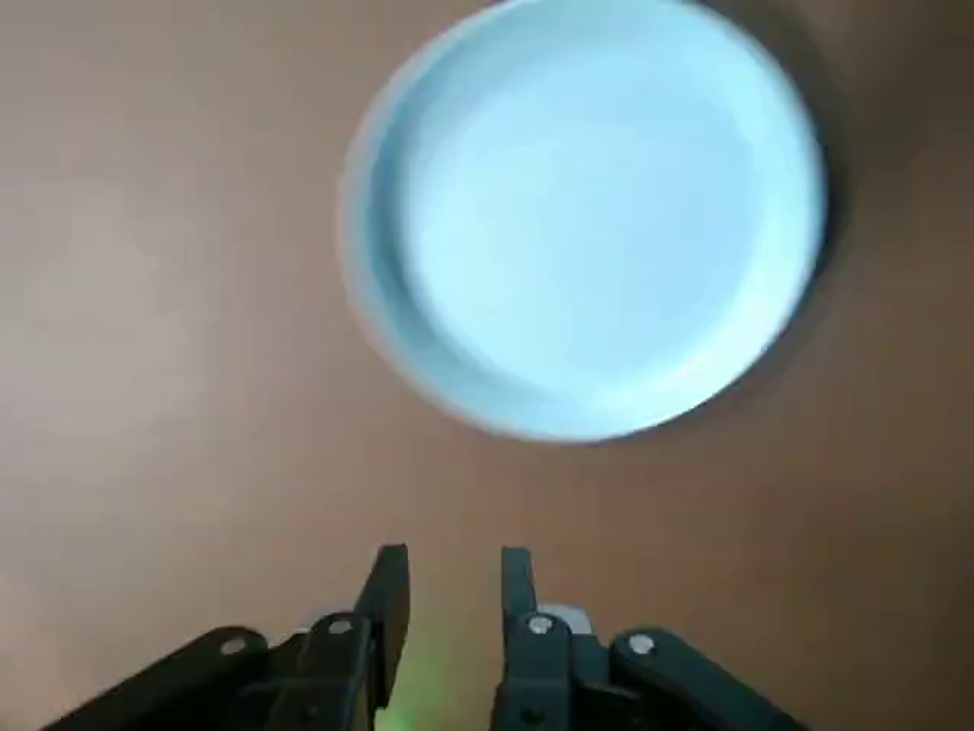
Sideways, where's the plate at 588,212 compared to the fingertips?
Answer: 4.9 centimetres to the right.
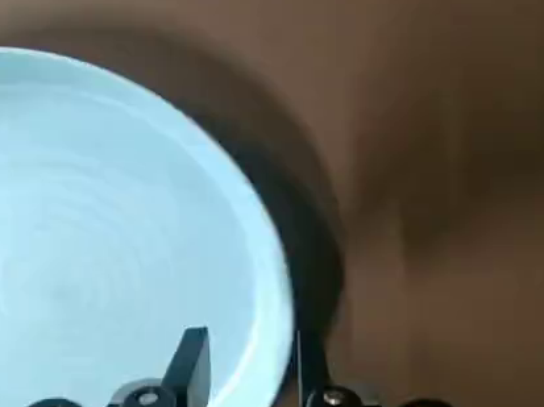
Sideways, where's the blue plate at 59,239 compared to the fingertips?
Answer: 7.6 centimetres to the left.
